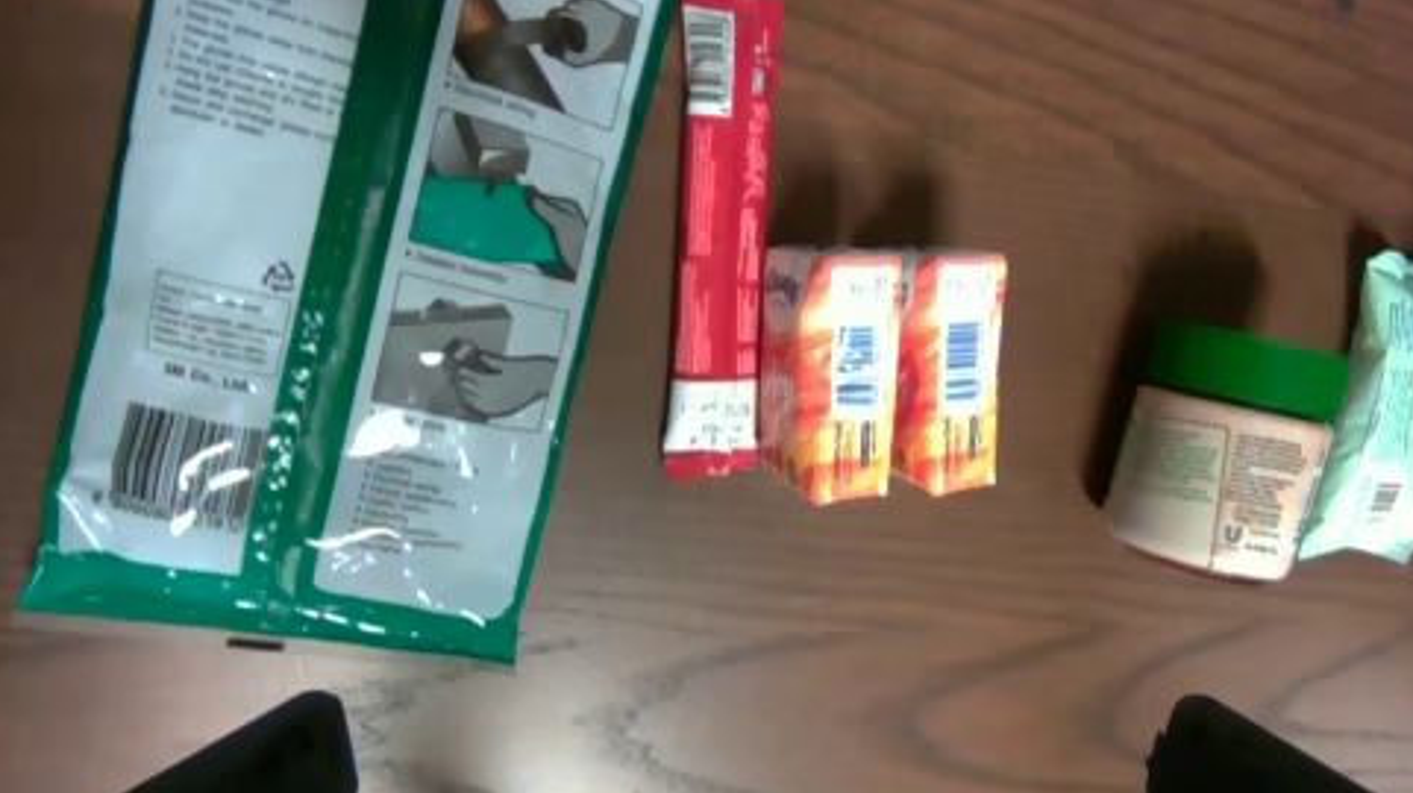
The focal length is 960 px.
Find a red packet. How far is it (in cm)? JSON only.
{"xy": [732, 13], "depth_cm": 29.4}
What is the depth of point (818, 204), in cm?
32.3
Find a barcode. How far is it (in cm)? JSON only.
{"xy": [186, 465], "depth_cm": 26.6}
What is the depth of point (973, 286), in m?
0.287
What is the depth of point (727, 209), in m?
0.303
